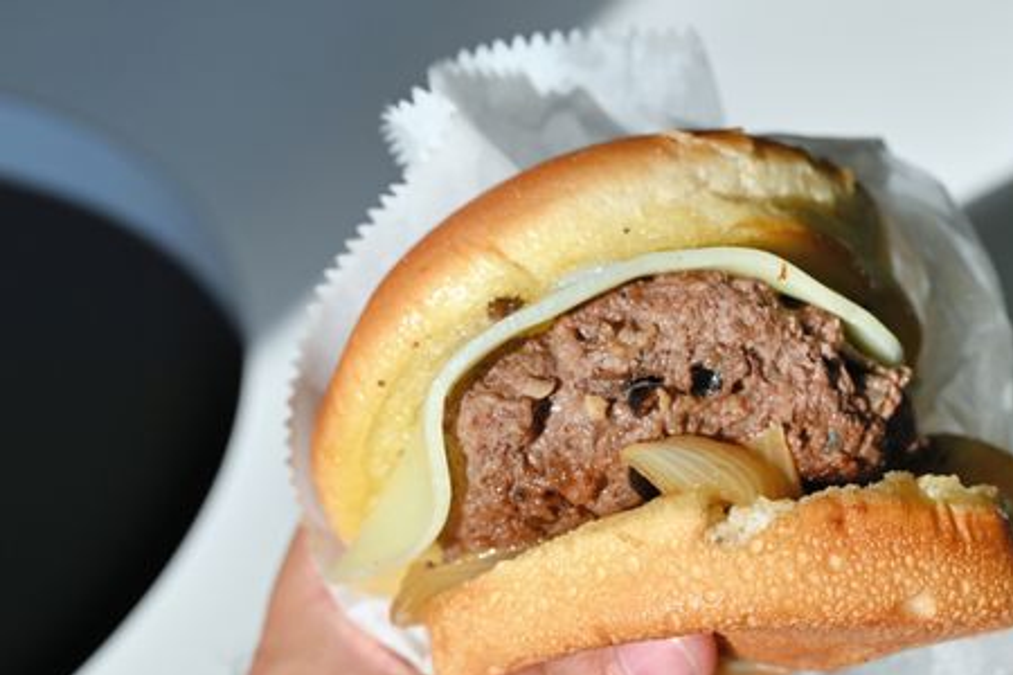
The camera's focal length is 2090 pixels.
Query: Does the beef patty or the point at 61,248 sit farther from the camera?
Result: the point at 61,248
Query: Can you measure the beef patty near 660,392 to the point at 61,248 (cm)? A rough figure will do. Spell it out.
Result: twenty-four centimetres
Query: How distant is the white cheese slice near 426,446 from the top bun near 575,239 (cm)? A rough figure will do. Spell it out.
Result: four centimetres
